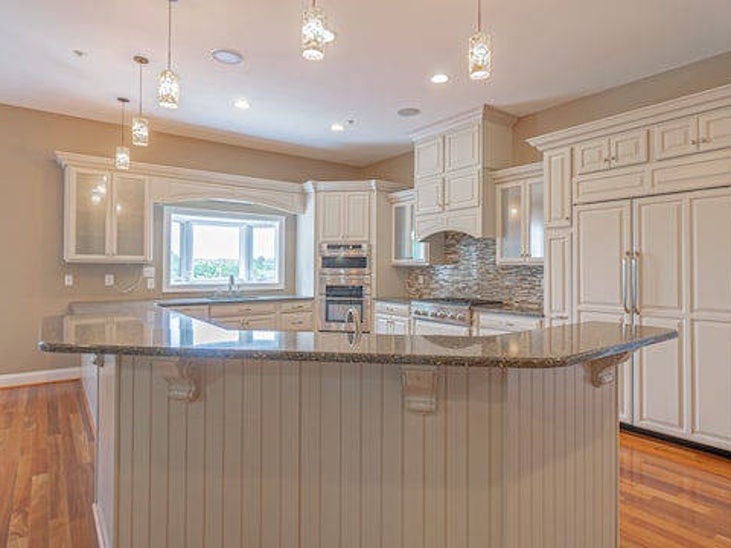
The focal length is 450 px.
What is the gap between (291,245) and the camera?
6.34m

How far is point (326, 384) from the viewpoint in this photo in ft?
5.06

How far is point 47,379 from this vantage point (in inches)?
194

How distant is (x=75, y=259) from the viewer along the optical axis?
15.3 feet

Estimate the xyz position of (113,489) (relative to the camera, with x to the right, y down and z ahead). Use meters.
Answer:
(-0.90, 0.78, 1.71)

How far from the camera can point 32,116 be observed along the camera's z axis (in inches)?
188

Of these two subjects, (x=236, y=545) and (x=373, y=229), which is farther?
(x=373, y=229)

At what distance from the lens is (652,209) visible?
3025 mm

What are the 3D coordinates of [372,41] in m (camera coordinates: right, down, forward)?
(0.06, -1.62, 3.16)

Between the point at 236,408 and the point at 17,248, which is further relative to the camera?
the point at 17,248

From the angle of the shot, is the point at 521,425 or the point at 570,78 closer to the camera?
the point at 521,425

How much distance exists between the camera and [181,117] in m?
4.90

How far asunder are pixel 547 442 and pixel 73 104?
5.10 metres

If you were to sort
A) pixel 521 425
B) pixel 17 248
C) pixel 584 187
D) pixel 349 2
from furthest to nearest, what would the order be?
pixel 17 248, pixel 584 187, pixel 349 2, pixel 521 425

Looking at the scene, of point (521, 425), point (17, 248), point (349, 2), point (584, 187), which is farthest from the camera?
point (17, 248)

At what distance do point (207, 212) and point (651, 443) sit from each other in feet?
16.8

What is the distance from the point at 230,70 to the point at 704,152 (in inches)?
138

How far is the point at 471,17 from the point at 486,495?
2718 millimetres

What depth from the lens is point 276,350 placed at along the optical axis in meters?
1.36

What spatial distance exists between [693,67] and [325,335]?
3.58 metres

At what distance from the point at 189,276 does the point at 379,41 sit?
3729 millimetres

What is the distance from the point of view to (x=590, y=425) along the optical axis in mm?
1665

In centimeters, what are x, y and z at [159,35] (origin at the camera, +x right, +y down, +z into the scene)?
(-139, -162, 318)
